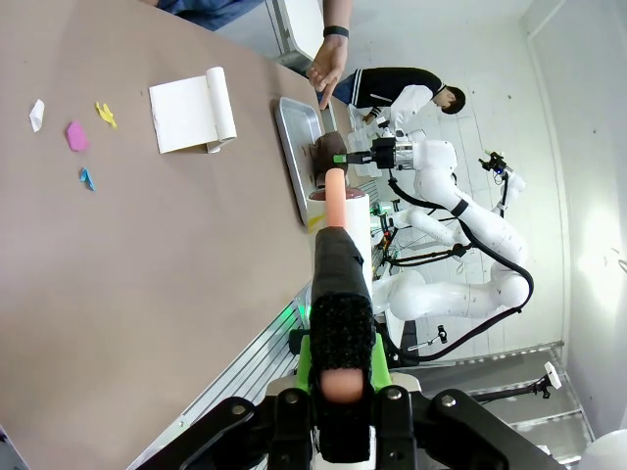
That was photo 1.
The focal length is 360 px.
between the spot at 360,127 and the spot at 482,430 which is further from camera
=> the spot at 360,127
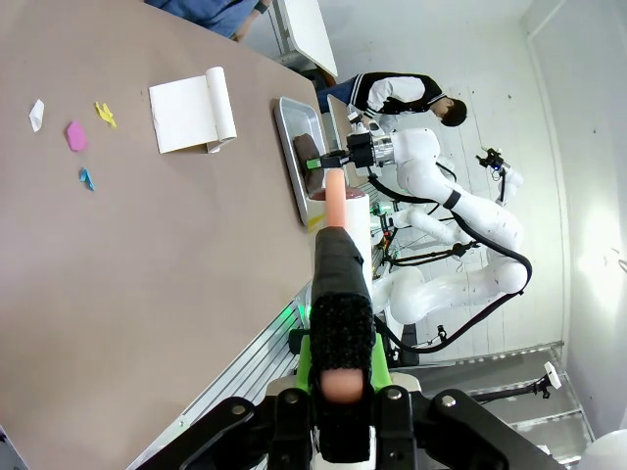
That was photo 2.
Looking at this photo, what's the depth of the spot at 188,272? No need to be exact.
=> 0.5 metres
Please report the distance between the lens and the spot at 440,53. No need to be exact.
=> 3.2 metres
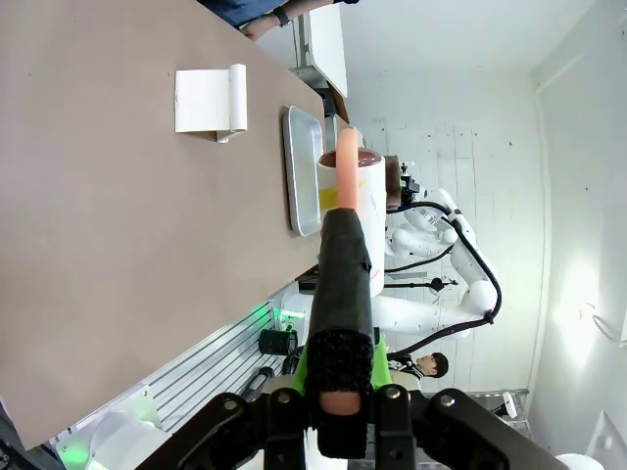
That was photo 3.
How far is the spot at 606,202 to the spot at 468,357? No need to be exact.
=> 2.4 metres
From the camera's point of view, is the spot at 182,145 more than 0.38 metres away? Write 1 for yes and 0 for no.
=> 1
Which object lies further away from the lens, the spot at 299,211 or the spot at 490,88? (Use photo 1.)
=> the spot at 490,88
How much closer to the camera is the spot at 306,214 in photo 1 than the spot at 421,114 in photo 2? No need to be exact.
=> 2.6 metres
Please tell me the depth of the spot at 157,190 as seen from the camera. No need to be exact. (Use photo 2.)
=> 0.4 metres
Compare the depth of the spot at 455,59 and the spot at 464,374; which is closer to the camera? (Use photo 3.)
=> the spot at 455,59
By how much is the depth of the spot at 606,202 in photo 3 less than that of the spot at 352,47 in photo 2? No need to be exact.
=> 1.4 metres
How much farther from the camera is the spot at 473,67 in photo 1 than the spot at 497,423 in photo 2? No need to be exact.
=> 3.1 metres
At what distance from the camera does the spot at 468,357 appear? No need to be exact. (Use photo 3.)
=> 3.8 metres
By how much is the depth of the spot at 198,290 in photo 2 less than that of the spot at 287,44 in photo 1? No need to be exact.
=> 0.8 metres
